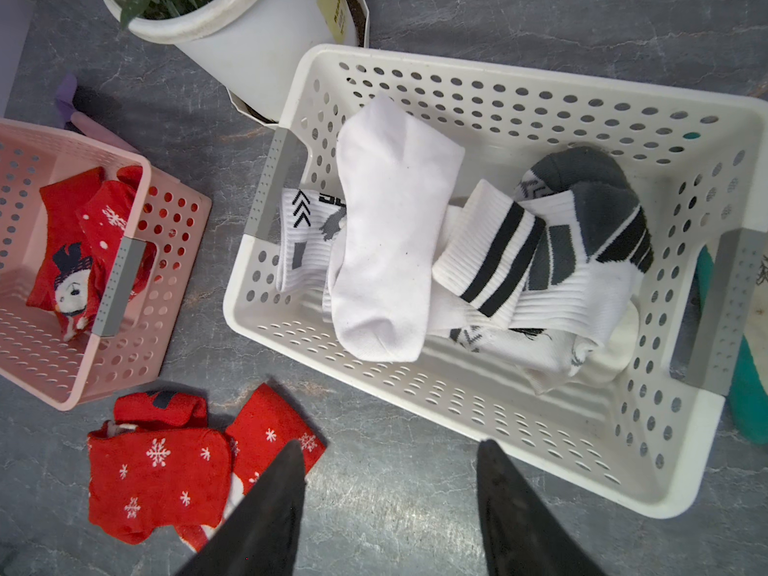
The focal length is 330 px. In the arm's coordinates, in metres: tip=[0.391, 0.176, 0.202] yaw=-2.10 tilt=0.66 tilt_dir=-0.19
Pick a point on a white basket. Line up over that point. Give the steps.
White basket: at (625, 438)
Where the gripper would land: (442, 382)
Gap right in the picture ≈ 0.115 m
Gap up in the picture ≈ -0.026 m
Picture right, in the arm's axes = (cos(yaw), sin(yaw)) = (cos(-2.10), sin(-2.10)) = (-0.505, -0.863)
Picture up, in the arm's axes = (-sin(yaw), cos(yaw)) = (0.863, -0.505)
Move = gap right * picture right + gap up * picture up = 0.115 * (-0.505, -0.863) + (-0.026) * (0.863, -0.505) = (-0.081, -0.086) m
New position = tip + move = (0.391, 0.176) + (-0.081, -0.086) = (0.310, 0.090) m
Distance to move = sqrt((-0.081)^2 + (-0.086)^2) = 0.118 m
Lined up before moving (within 0.02 m)? 0.118 >= 0.02, so no
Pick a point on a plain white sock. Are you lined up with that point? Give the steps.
Plain white sock: at (400, 161)
Where the gripper would land: (442, 382)
Gap right in the picture ≈ -0.022 m
Gap up in the picture ≈ 0.145 m
Picture right, in the arm's axes = (cos(yaw), sin(yaw)) = (cos(-2.10), sin(-2.10)) = (-0.505, -0.863)
Picture up, in the arm's axes = (-sin(yaw), cos(yaw)) = (0.863, -0.505)
Move = gap right * picture right + gap up * picture up = -0.022 * (-0.505, -0.863) + 0.145 * (0.863, -0.505) = (0.136, -0.054) m
New position = tip + move = (0.391, 0.176) + (0.136, -0.054) = (0.527, 0.122) m
Distance to move = sqrt(0.136^2 + (-0.054)^2) = 0.146 m
Lined up (within 0.02 m)? 0.146 >= 0.02, so no
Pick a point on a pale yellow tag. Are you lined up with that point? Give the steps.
Pale yellow tag: at (331, 12)
Where the gripper would land: (442, 382)
Gap right in the picture ≈ -0.079 m
Gap up in the picture ≈ 0.269 m
Picture right, in the arm's axes = (cos(yaw), sin(yaw)) = (cos(-2.10), sin(-2.10)) = (-0.505, -0.863)
Picture up, in the arm's axes = (-sin(yaw), cos(yaw)) = (0.863, -0.505)
Move = gap right * picture right + gap up * picture up = -0.079 * (-0.505, -0.863) + 0.269 * (0.863, -0.505) = (0.272, -0.068) m
New position = tip + move = (0.391, 0.176) + (0.272, -0.068) = (0.663, 0.108) m
Distance to move = sqrt(0.272^2 + (-0.068)^2) = 0.280 m
Lined up (within 0.02 m)? 0.280 >= 0.02, so no
